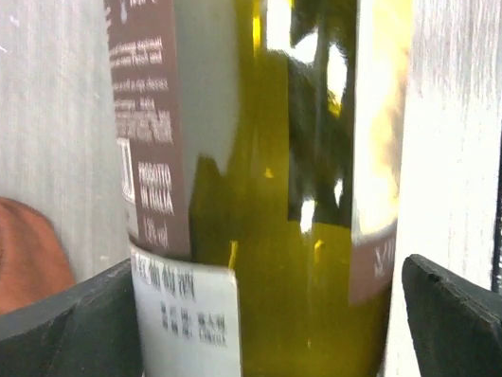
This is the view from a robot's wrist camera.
1. Distance from the end of the fingers to the bottle at column 259, row 65, please.
8.6cm
